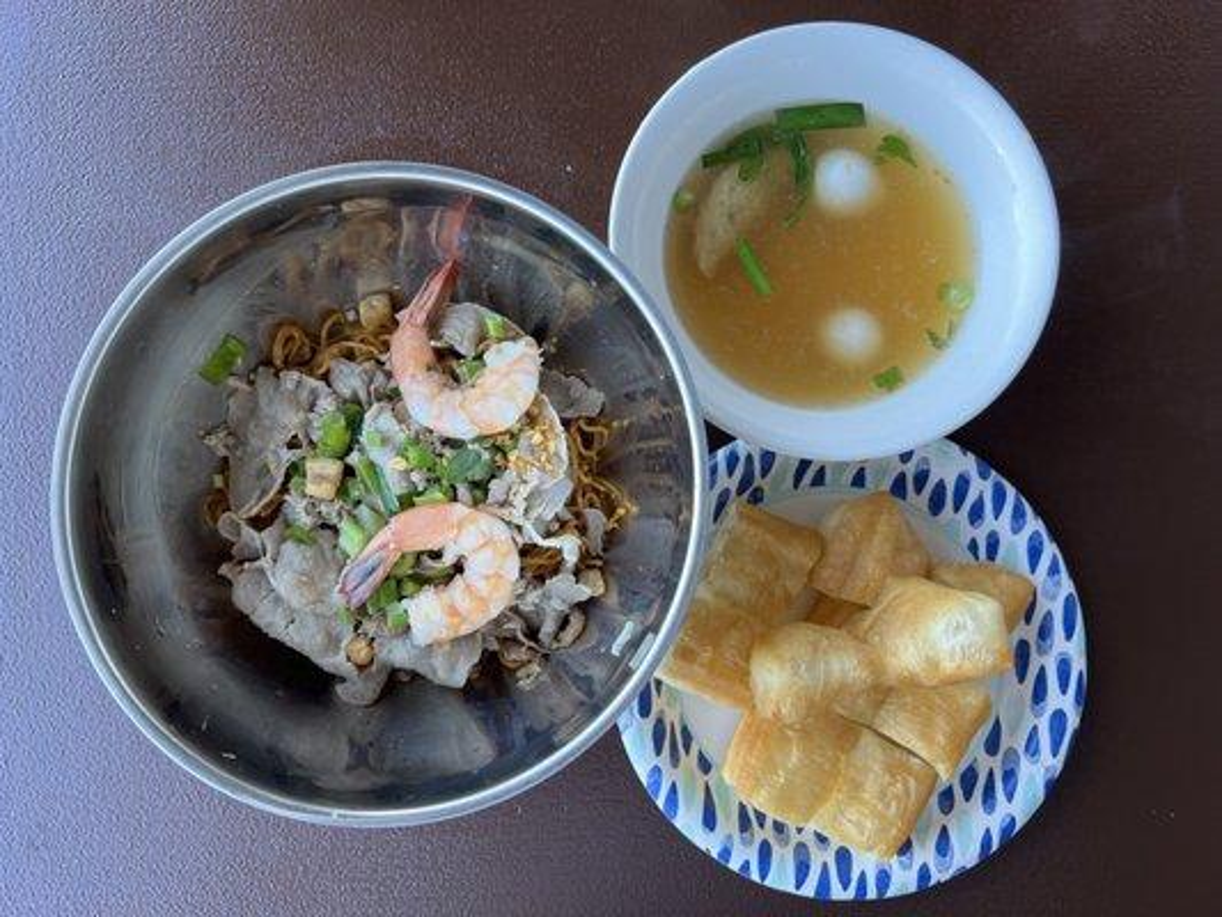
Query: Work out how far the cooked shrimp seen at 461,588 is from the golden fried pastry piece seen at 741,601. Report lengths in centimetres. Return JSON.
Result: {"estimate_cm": 11.0}
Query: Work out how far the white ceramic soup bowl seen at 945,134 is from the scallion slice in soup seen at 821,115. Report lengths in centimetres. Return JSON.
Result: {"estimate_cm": 4.5}
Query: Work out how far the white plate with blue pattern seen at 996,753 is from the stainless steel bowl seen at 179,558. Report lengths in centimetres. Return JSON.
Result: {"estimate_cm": 30.4}
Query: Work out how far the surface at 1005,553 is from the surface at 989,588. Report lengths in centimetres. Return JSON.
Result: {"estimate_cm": 2.2}
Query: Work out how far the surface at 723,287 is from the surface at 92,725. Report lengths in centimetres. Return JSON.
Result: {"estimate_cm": 28.5}
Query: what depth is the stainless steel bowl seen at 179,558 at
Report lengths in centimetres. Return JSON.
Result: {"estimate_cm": 65.0}
